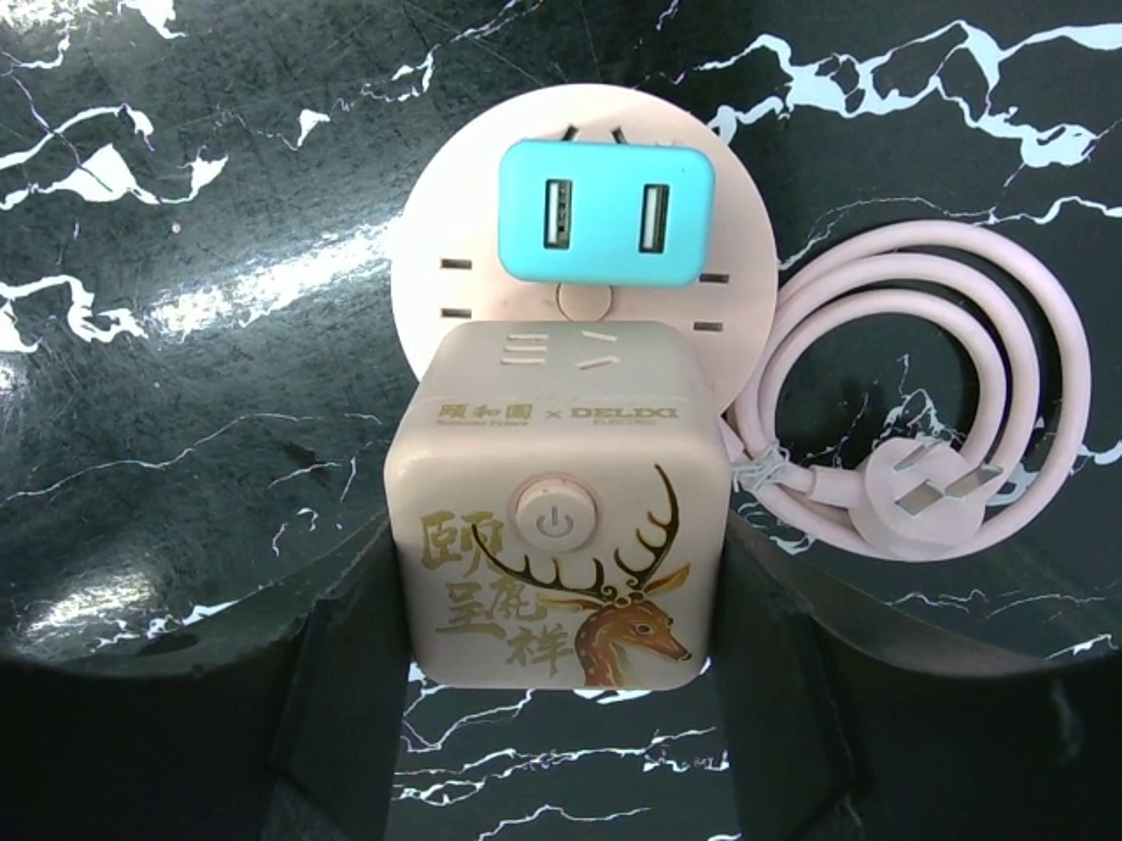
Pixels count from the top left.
In actual dimensions, is the plug or the pink socket cube @ (553, 528) shorter in length?
the plug
Image-space vertical direction of the pink socket cube @ (553, 528) relative to the plug: up or down?
down
